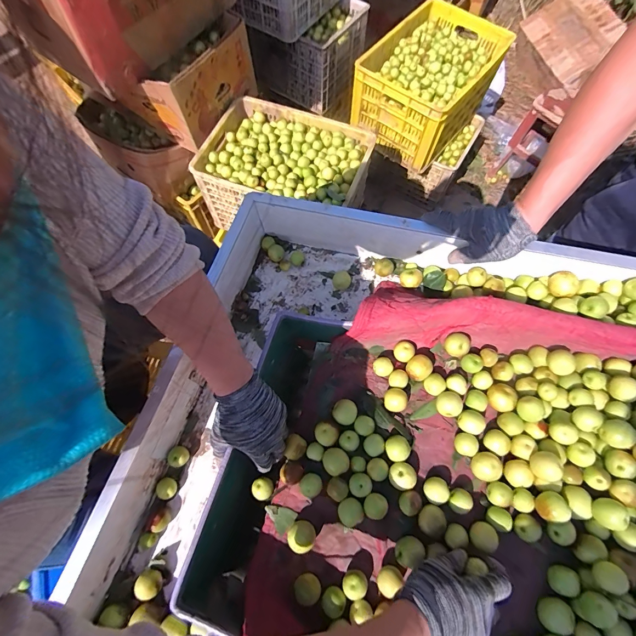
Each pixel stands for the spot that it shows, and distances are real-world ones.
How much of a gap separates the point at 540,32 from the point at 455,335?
7.832 ft

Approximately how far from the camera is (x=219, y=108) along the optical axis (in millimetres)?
1064

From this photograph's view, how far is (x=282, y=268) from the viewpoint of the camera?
653 mm

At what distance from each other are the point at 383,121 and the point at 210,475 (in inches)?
52.19

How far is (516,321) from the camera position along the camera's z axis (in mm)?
488

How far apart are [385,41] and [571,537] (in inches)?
64.05

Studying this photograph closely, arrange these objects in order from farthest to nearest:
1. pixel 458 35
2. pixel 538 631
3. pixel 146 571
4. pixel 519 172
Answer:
pixel 519 172
pixel 458 35
pixel 146 571
pixel 538 631

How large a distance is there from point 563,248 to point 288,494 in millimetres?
549

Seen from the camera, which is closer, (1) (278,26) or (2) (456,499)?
(2) (456,499)

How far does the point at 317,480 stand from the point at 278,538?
0.306ft

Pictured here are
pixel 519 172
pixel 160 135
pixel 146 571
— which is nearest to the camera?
pixel 146 571

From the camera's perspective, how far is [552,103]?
1.433 m

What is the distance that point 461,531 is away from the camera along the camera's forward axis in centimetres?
44.0

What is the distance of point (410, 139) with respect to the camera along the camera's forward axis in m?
1.265

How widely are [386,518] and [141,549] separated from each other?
0.357 m

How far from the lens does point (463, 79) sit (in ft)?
4.067

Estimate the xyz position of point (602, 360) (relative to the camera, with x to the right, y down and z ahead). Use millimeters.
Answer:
(432, 64, 511)

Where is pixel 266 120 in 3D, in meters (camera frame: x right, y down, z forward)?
(-0.171, -0.650, 1.111)

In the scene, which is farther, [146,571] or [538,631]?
[146,571]

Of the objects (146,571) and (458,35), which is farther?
(458,35)

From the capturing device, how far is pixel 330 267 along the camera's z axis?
65.1 centimetres

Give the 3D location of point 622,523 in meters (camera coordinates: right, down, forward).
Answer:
(0.365, 0.247, 0.404)

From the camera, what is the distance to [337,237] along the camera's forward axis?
2.041 ft
